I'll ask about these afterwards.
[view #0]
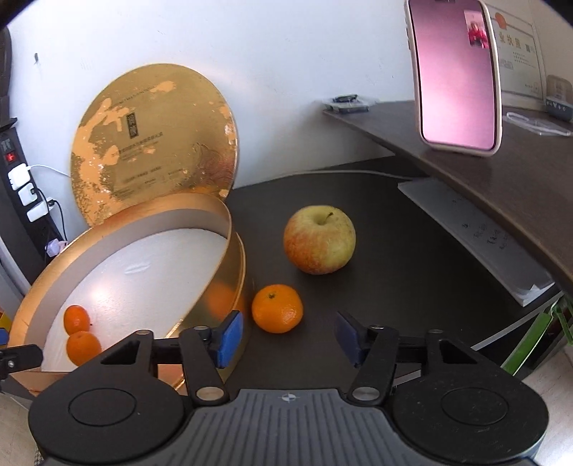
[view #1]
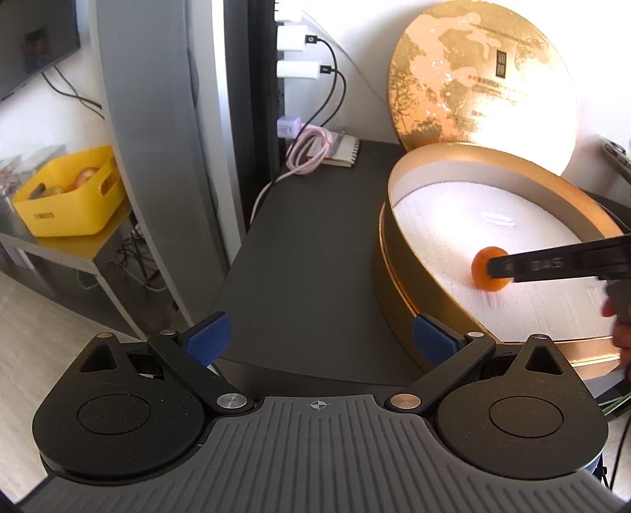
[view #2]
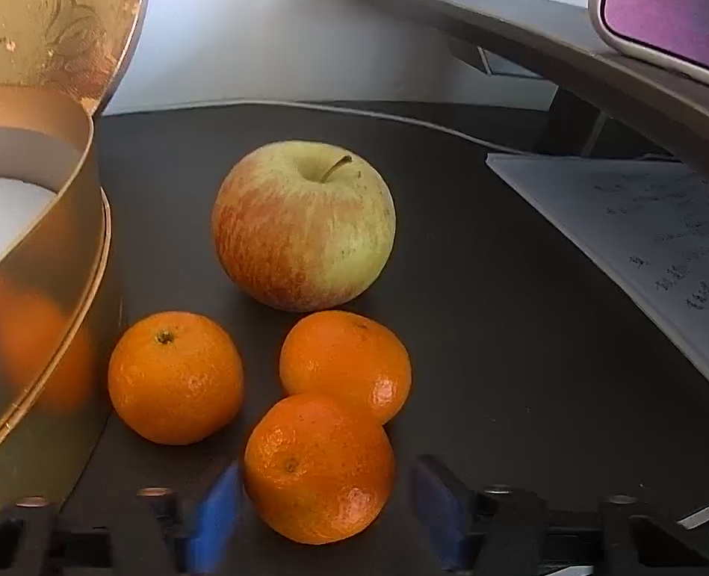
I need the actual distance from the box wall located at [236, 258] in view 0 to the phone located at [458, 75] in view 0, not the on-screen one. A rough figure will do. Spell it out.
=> twenty-six centimetres
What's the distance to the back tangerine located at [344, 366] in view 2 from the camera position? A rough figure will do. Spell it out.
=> seventeen centimetres
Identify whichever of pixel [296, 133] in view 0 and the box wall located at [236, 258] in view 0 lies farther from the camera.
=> pixel [296, 133] in view 0
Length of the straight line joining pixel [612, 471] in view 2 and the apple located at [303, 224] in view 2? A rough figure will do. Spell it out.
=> fifteen centimetres
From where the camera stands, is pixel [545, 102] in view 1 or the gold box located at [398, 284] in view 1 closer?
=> the gold box located at [398, 284] in view 1
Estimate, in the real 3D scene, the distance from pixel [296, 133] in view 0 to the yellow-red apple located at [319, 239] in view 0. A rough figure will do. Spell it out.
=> thirty-four centimetres
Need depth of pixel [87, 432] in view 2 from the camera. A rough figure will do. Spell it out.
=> seventeen centimetres
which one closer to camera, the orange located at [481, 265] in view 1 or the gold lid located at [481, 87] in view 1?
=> the orange
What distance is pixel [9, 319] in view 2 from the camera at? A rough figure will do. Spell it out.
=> thirteen centimetres
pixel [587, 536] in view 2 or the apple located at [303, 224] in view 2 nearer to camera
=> pixel [587, 536] in view 2
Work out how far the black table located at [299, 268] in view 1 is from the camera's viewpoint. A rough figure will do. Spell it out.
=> thirty centimetres
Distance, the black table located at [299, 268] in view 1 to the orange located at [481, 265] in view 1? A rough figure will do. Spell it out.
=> eighteen centimetres
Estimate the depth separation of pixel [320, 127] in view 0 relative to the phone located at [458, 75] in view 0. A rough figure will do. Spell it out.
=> thirty-five centimetres
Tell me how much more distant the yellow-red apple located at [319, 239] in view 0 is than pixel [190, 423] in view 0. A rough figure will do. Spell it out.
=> twenty-one centimetres
